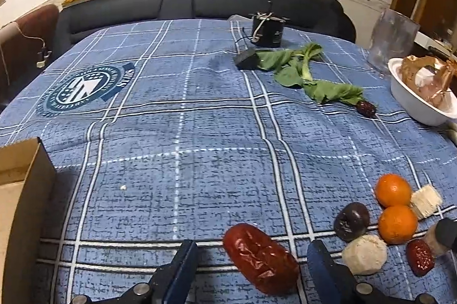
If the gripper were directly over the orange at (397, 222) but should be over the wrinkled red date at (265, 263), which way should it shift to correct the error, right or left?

left

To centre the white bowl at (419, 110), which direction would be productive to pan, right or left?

right

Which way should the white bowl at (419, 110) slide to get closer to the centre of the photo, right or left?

left

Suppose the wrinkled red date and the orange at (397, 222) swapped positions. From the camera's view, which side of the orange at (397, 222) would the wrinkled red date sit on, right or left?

right

